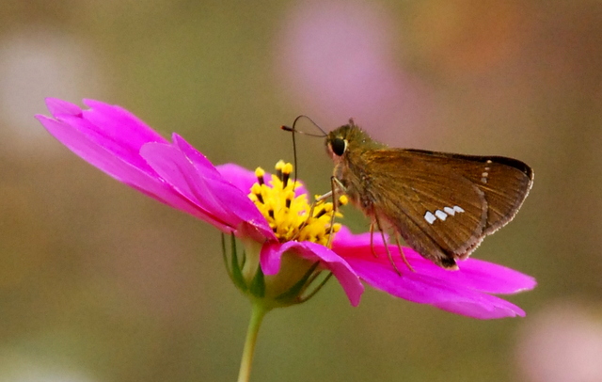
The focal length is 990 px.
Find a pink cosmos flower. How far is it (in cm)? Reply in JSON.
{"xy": [265, 219], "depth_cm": 10.4}
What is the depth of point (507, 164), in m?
0.112
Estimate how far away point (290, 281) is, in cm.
10.4
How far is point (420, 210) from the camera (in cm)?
11.5
